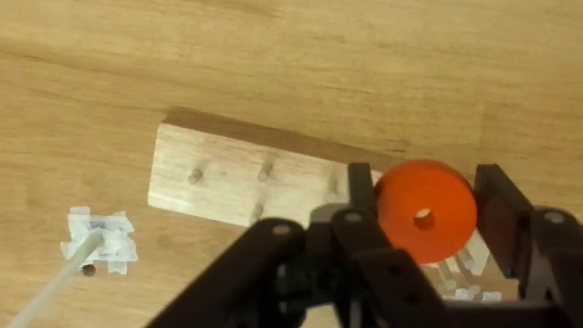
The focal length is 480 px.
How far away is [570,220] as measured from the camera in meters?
0.12

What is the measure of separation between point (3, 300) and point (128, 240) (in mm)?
98

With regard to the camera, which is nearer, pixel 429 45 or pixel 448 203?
pixel 448 203

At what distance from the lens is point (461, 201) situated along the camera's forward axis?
0.506 feet

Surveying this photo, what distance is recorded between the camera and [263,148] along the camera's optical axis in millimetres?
294

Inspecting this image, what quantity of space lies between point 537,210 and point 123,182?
258mm

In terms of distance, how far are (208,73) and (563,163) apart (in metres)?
0.23

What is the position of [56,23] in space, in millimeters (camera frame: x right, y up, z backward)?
(-136, 83, -293)

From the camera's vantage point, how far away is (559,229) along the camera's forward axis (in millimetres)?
115

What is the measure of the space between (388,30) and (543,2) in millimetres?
91

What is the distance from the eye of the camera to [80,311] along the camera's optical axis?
0.35 m

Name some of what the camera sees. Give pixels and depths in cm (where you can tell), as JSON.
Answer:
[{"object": "orange hoop", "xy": [425, 183]}, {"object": "platform", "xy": [225, 164], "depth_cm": 29.8}]

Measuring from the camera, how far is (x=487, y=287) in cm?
32.1

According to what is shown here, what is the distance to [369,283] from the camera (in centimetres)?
9.2

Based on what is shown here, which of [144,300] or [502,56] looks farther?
[144,300]

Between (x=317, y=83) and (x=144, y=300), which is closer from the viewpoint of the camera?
(x=317, y=83)

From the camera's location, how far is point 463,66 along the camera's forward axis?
28.0cm

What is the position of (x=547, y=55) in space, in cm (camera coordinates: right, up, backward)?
(15.3, 6.5, -27.4)
